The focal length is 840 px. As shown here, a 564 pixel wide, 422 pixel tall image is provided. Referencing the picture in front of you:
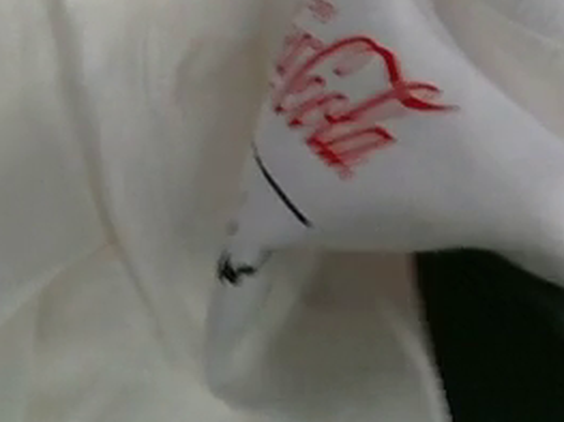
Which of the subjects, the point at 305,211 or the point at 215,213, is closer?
the point at 305,211

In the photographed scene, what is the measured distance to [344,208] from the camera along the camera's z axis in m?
0.12

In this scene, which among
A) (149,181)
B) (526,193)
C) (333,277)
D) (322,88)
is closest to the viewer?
(526,193)

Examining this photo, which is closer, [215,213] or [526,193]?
[526,193]

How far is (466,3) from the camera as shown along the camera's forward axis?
126mm

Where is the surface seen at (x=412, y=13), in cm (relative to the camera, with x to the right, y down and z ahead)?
(2.0, -3.0, 12.7)

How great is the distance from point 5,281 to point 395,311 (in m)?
0.09

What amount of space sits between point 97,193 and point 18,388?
48mm

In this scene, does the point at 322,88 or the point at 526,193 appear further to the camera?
the point at 322,88

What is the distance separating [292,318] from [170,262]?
5.4 centimetres

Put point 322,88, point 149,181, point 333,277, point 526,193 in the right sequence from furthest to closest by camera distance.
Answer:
1. point 149,181
2. point 333,277
3. point 322,88
4. point 526,193

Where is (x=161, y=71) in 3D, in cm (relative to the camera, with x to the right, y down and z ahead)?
(-2.9, -3.4, 20.0)

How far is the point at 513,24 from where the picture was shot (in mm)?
121

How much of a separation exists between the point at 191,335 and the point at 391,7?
10.1 centimetres

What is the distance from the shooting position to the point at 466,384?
13.0cm

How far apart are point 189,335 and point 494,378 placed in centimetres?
9.7

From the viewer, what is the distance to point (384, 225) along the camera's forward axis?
0.12m

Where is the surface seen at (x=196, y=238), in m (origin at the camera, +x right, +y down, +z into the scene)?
(-0.021, 0.007, 0.201)

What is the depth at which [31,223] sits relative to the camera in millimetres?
195

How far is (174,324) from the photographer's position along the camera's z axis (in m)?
0.20

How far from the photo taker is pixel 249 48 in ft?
0.65

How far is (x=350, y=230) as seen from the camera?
0.394ft
